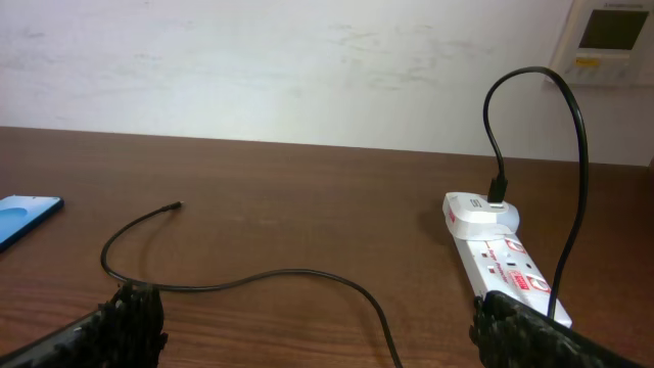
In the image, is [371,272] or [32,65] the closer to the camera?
[371,272]

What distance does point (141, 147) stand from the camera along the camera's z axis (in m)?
0.59

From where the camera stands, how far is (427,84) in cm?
56.9

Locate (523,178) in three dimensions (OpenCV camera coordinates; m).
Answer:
(0.332, -0.007, 0.549)

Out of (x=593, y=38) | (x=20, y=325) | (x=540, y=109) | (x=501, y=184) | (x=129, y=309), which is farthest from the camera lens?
(x=540, y=109)

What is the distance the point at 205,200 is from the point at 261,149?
0.594 feet

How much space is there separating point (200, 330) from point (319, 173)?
0.31 metres

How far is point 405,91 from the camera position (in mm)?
577

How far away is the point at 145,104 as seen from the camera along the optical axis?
61.5 centimetres

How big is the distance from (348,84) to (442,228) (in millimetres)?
299

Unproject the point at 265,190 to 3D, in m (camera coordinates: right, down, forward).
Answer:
(-0.085, 0.011, 0.479)

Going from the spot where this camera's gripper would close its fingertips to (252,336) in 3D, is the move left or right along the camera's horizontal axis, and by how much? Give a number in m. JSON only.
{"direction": "left", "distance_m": 0.059}

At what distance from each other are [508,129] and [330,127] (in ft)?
1.07

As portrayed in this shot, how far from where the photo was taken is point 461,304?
12.32 inches

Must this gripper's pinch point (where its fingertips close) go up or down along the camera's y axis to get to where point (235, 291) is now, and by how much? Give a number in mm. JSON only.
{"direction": "down", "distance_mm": 69}

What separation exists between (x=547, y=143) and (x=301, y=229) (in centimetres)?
50.6

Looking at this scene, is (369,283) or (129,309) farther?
(369,283)

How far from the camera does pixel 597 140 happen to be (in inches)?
23.63

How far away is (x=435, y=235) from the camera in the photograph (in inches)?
15.87

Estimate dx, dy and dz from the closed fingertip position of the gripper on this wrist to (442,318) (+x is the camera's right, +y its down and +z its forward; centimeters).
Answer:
(10.8, 8.8, 20.3)

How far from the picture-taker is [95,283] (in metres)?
0.32

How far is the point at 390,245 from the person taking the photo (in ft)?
1.25

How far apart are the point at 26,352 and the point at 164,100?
63.0cm

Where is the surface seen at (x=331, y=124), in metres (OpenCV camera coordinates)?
(0.014, -0.108, 0.615)

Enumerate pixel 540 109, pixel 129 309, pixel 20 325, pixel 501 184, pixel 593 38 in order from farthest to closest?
1. pixel 540 109
2. pixel 593 38
3. pixel 501 184
4. pixel 20 325
5. pixel 129 309

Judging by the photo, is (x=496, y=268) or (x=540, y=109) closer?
(x=496, y=268)

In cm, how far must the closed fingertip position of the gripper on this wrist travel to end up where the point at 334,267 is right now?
25.9
